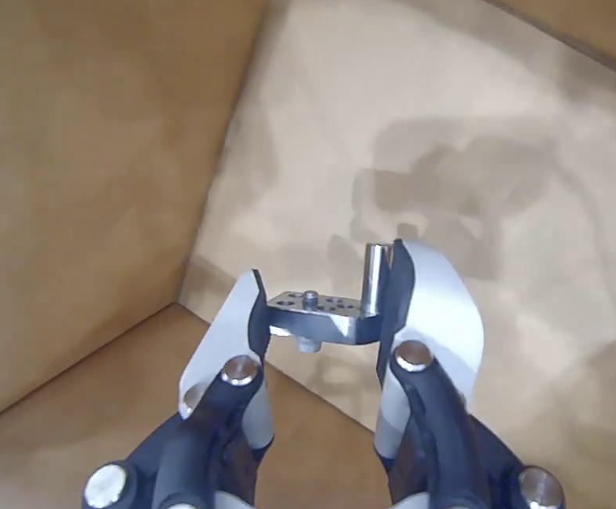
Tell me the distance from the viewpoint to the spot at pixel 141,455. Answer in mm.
76 mm

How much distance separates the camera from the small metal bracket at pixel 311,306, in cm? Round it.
12 cm

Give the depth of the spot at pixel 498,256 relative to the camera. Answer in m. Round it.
0.16 m

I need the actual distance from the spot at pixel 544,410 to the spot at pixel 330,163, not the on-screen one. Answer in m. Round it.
0.17 m

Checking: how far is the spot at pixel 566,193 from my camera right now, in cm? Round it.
14 cm

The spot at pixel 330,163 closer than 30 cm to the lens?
yes

